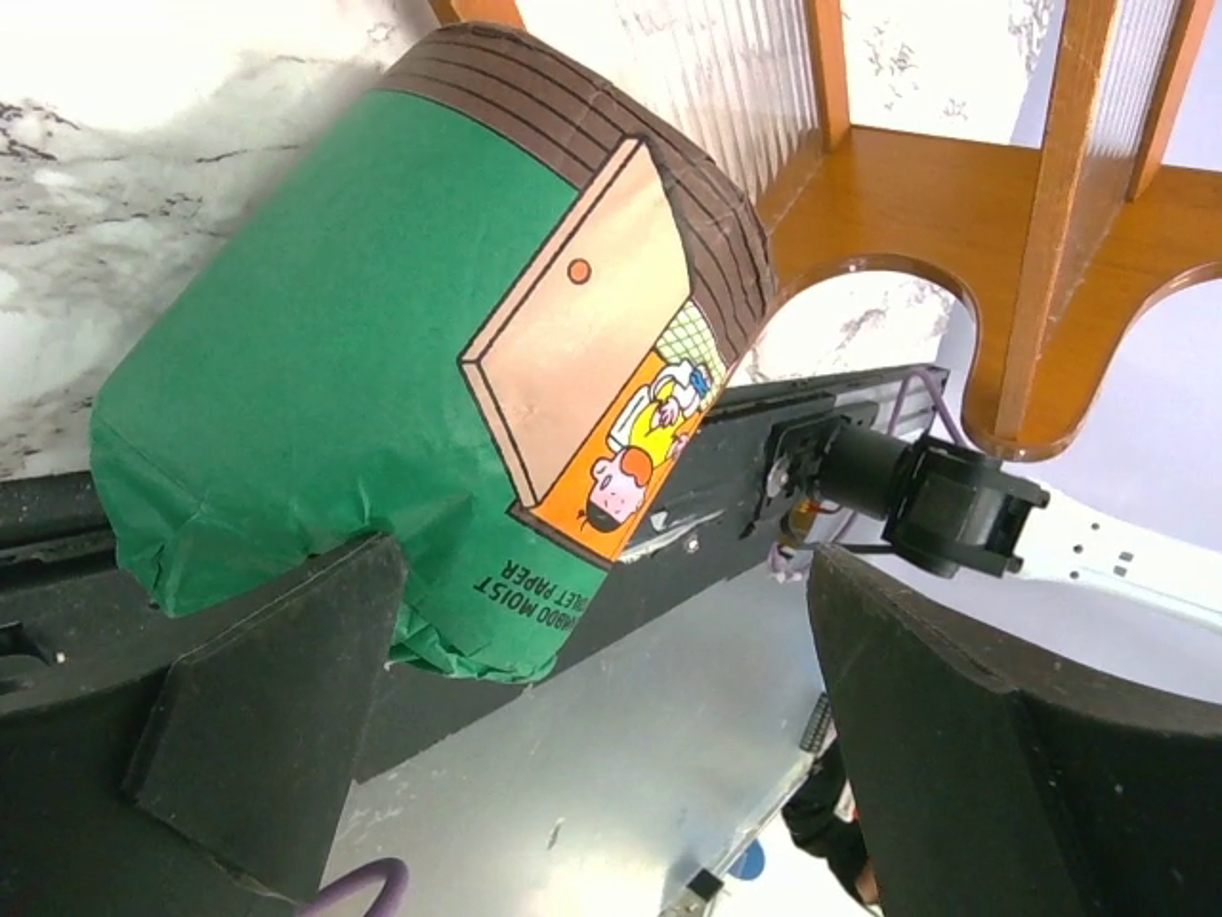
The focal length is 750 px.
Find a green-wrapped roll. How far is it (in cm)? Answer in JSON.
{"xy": [384, 383], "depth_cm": 13.8}
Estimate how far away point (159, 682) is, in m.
0.081
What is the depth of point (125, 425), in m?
0.140
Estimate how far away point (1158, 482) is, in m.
0.708
